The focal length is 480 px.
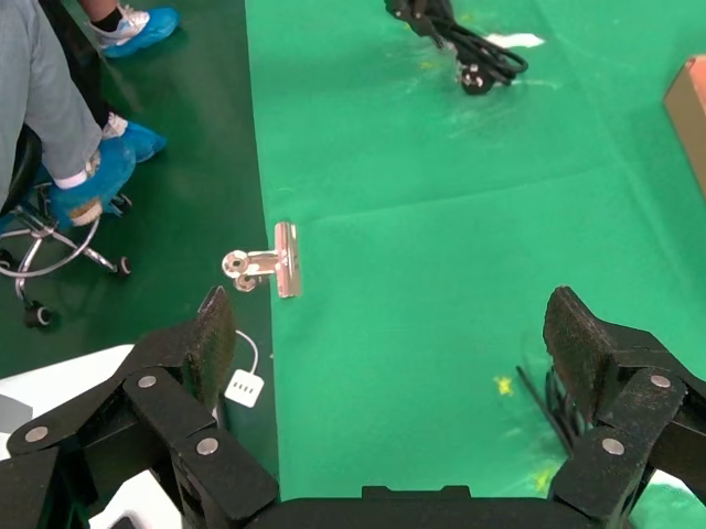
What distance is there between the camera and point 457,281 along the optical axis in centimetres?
40.1

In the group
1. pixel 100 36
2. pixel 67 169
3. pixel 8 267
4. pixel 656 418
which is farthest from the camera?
pixel 100 36

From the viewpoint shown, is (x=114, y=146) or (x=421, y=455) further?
(x=114, y=146)

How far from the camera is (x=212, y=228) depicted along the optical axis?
1285 millimetres

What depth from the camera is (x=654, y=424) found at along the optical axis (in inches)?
3.30

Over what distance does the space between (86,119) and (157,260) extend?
37.5 cm

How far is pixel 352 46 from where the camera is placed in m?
0.544

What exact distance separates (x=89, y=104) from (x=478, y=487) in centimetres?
126.4

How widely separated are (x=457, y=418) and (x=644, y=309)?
0.567ft

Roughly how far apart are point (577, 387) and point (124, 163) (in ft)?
4.250

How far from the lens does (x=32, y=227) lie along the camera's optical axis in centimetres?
116.9

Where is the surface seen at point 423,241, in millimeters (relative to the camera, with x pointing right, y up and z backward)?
(61, 20, -421)

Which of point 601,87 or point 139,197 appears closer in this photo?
point 601,87

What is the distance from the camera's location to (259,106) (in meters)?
0.517

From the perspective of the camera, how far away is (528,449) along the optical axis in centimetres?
33.6

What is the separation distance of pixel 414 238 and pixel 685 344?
0.735 feet

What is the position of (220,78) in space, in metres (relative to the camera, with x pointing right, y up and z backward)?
(-0.425, 0.594, -1.542)

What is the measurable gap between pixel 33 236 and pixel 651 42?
1334 mm

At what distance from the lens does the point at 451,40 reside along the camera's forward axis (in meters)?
0.510

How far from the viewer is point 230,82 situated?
1.530 m

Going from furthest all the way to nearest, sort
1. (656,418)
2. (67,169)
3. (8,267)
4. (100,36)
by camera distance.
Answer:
(100,36) > (8,267) > (67,169) > (656,418)

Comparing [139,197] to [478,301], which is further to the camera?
[139,197]

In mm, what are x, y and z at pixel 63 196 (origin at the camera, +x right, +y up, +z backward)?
(-685, 160, -1138)
